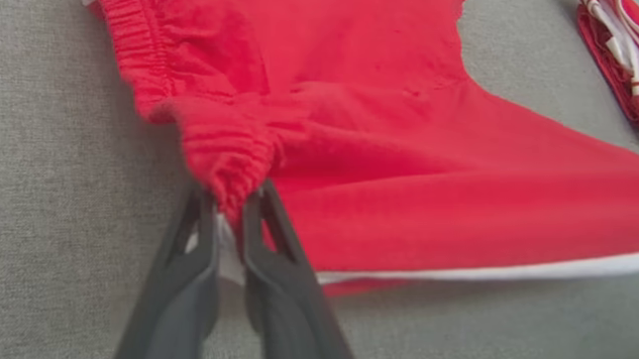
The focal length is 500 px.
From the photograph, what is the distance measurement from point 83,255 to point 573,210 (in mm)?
212

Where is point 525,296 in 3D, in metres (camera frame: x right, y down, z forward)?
(0.114, 0.065, 0.301)

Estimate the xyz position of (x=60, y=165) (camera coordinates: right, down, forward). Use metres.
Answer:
(-0.107, -0.006, 0.191)

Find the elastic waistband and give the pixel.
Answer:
[230,155]

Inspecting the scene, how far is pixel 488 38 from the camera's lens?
0.411 metres

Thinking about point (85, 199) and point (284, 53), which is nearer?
point (85, 199)

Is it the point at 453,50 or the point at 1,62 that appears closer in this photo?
the point at 1,62

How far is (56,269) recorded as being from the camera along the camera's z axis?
0.582ft

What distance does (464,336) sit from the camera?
10.52 inches

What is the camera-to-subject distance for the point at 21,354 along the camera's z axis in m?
0.162

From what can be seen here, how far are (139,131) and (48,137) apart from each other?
4.0 centimetres

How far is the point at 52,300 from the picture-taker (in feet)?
0.568

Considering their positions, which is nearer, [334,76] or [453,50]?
[334,76]

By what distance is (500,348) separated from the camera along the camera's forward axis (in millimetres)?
276

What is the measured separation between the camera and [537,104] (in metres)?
0.404

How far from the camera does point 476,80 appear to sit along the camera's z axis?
372 mm

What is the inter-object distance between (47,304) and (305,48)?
178 millimetres

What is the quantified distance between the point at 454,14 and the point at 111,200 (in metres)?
0.282
